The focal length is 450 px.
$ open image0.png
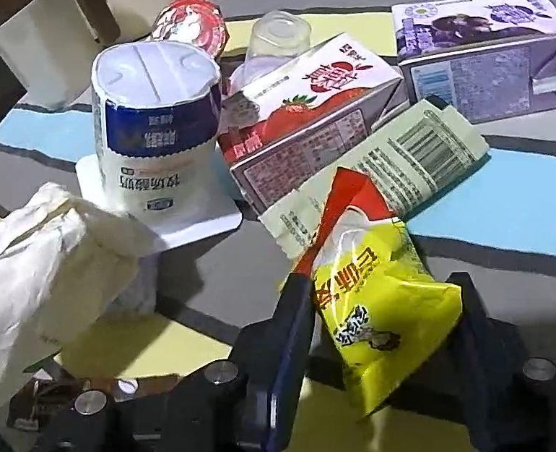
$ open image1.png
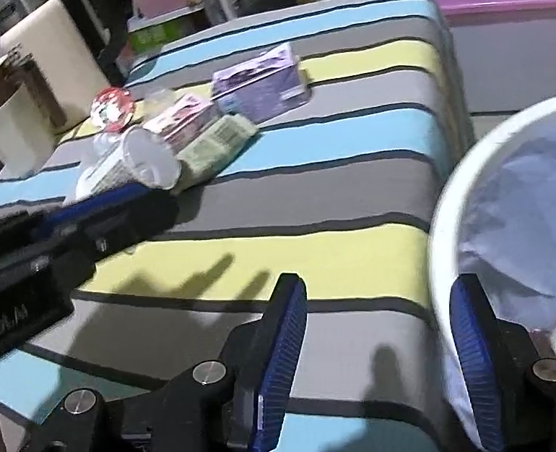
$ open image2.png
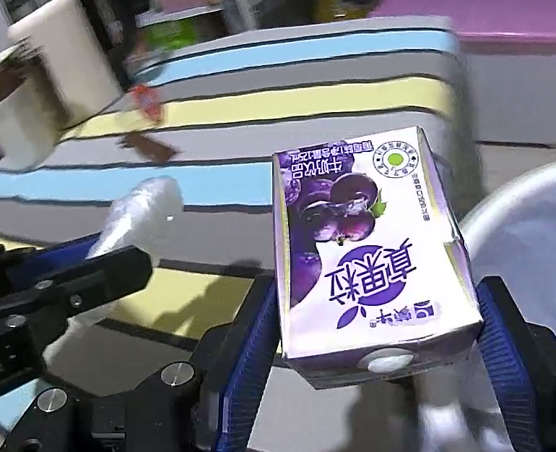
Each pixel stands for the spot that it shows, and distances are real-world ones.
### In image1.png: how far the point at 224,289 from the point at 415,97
about 18.5 cm

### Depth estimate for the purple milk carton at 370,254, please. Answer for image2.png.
about 11.1 cm

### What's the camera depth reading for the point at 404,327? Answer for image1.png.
about 19.0 cm

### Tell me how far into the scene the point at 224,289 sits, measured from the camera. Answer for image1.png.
about 24.8 cm

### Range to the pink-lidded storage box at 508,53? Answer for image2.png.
about 75.3 cm

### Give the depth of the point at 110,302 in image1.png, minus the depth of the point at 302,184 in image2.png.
15.2 cm

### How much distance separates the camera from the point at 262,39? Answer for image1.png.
about 46.5 cm

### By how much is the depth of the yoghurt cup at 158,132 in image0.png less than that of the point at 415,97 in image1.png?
15.6 cm

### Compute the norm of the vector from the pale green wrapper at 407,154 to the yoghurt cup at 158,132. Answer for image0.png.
about 8.5 cm

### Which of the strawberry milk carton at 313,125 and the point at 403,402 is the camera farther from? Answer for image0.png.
the strawberry milk carton at 313,125

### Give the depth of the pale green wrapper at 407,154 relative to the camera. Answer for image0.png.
about 14.7 cm

